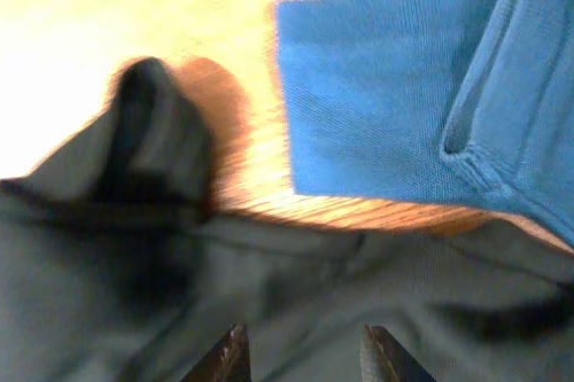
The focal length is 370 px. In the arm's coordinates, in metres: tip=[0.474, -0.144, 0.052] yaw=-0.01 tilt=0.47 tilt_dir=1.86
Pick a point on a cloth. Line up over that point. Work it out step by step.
Cloth: pixel (107, 279)
Going straight down, the gripper lands at: (335, 292)
Error right in the image ≈ -0.087 m
Error up in the image ≈ 0.006 m
Image right, in the arm's axes = (cos(yaw), sin(yaw)) = (cos(-0.01), sin(-0.01)) = (1.000, -0.010)
Image up, in the arm's axes = (-sin(yaw), cos(yaw)) = (0.010, 1.000)
Move = error right × image right + error up × image up = -0.087 × (1.000, -0.010) + 0.006 × (0.010, 1.000) = (-0.087, 0.007) m
New position = tip + move = (0.474, -0.144) + (-0.087, 0.007) = (0.387, -0.137) m
Length of the move = √((-0.087)² + 0.007²) = 0.087 m
Lined up before the move (within 0.02 m)? 0.087 ≥ 0.02, so no
